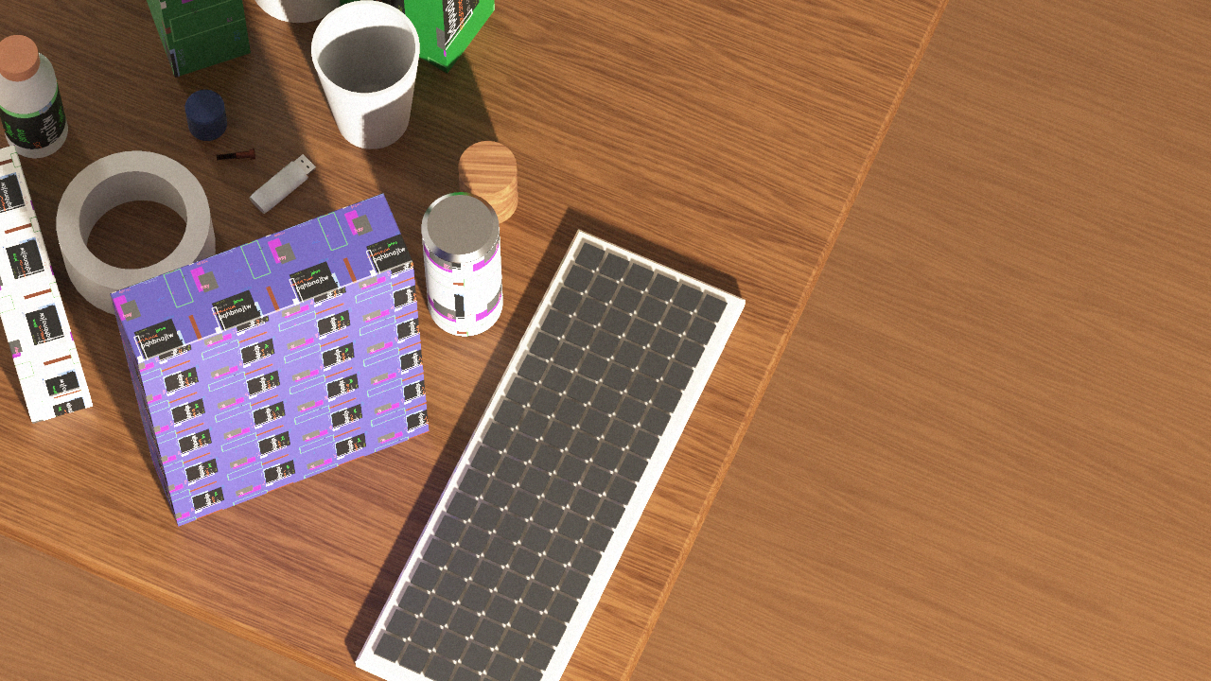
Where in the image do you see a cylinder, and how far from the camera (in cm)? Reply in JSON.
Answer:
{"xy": [205, 114], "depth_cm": 311.1}

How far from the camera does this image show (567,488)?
3.010 m

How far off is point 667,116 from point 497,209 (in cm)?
15.1

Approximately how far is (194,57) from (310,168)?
0.119 metres

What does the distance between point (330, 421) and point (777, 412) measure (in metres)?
1.083

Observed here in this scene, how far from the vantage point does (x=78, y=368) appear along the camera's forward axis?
119.01 inches

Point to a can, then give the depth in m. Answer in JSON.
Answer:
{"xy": [463, 264], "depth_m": 2.957}

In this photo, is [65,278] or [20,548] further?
[20,548]

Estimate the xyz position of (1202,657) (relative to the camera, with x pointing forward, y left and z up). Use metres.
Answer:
(3.891, -0.534, -0.284)

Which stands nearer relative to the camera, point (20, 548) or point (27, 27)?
point (27, 27)

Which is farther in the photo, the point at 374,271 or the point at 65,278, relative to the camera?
the point at 65,278

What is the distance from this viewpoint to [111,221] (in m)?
3.109

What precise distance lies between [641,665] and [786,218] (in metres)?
0.869

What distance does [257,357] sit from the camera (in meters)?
2.817

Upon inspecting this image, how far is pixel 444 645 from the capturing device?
2.964 m

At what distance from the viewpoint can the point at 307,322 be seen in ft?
9.182

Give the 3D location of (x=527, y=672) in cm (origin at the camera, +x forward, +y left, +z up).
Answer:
(295.7, 5.3, -22.6)

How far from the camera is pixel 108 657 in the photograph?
3.890m

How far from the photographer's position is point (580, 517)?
3.001m
